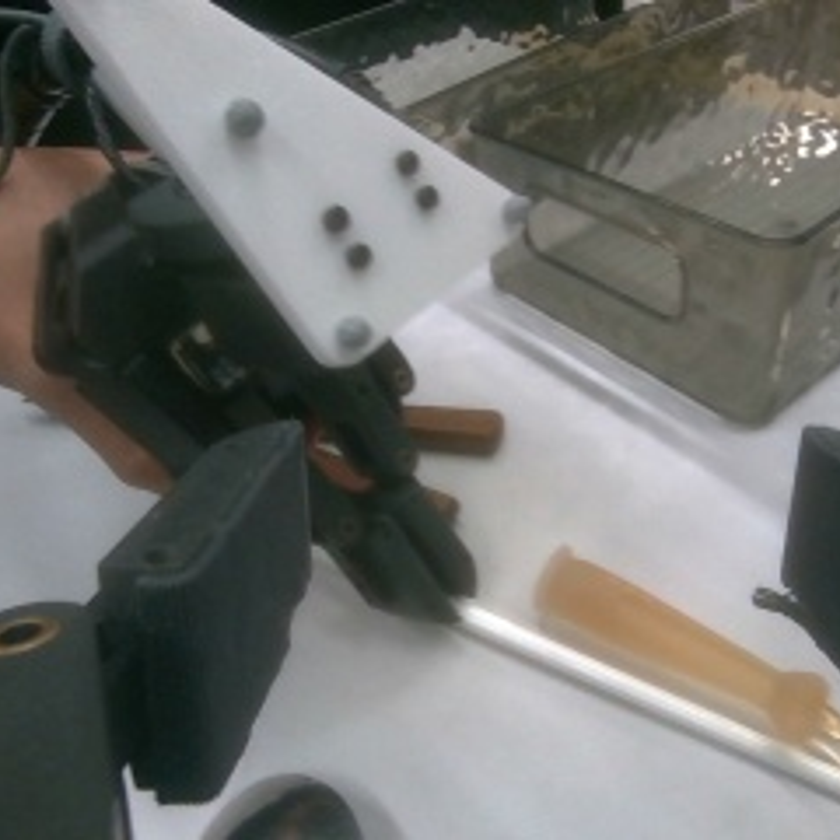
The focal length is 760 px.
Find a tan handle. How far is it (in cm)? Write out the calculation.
Position in the image: (607, 617)
Opposite edges: (540, 583), (822, 724)
Size in pixels = sqrt((822 - 540)^2 + (724 - 583)^2) = 315 px
Actual size: about 7.9 cm
Distance from the camera = focal length * actual size / size in pixels = 760 * 7.9 / 315 = 19.1 cm
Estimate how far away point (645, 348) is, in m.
0.291
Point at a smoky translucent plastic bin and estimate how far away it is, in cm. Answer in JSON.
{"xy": [785, 166], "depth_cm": 41.4}
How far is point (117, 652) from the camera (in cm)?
6.6
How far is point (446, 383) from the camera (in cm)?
31.2
